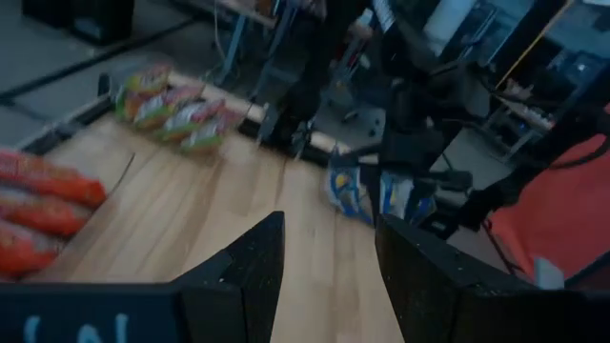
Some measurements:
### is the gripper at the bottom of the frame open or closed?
open

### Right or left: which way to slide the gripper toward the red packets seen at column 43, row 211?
Left

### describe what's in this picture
A dim, blurry view over a light wooden table with colorful packets along its edges, a black robot arm on the far side and dark gripper fingers in the foreground.

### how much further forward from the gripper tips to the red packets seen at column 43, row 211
~0.200 m

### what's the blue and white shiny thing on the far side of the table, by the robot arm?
It looks like a blue and white snack-style packet.

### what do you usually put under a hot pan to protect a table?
a trivet

